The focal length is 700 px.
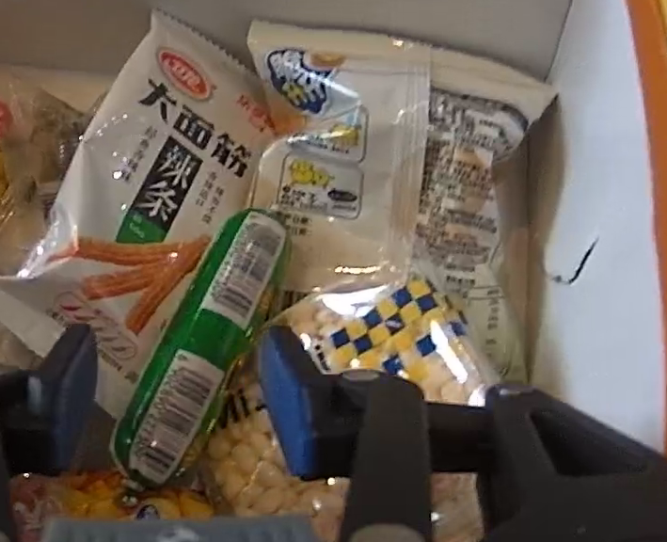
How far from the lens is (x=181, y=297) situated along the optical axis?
0.195 metres

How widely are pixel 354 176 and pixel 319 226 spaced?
0.019m

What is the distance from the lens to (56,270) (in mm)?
169

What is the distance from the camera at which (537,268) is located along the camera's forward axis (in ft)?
0.687

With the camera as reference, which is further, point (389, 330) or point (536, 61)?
point (536, 61)

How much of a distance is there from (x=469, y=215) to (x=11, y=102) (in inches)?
6.43

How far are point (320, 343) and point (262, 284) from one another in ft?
0.073

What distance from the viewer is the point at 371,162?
0.203 meters

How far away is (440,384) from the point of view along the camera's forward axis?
6.57 inches

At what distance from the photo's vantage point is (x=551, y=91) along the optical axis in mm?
217

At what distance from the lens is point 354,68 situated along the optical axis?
20.7 centimetres

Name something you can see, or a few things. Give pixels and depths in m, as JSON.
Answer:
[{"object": "green stick", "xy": [198, 351], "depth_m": 0.174}]

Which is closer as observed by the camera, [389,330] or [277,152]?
[389,330]

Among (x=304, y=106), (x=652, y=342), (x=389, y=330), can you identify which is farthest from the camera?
(x=304, y=106)

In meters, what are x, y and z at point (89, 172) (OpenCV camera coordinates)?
(-0.068, -0.027, 0.188)

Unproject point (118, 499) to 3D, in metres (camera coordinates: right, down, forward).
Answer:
(-0.050, 0.057, 0.163)

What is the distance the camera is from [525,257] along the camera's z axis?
0.216m

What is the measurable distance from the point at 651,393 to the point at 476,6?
0.450ft
